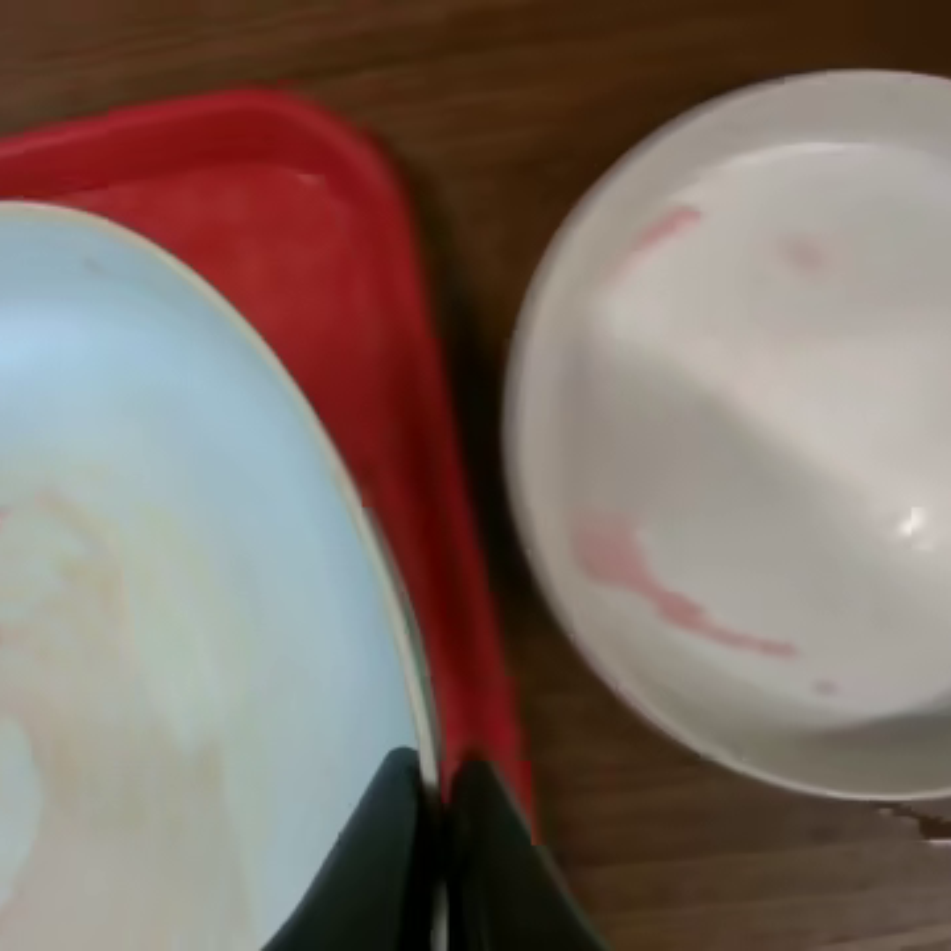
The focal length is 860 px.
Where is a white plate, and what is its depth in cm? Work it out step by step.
Location: (880, 421)
Edge pixels: (879, 72), (879, 799)
Apparent span = 799 - 72 = 727 px
True span ≈ 18.5 cm
Depth = focal length × true span / apparent span = 860 × 18.5 / 727 = 21.9 cm
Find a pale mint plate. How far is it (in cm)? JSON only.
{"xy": [54, 582], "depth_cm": 12.9}
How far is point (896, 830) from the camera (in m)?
0.228
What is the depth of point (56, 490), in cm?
13.0
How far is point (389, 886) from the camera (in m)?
0.063
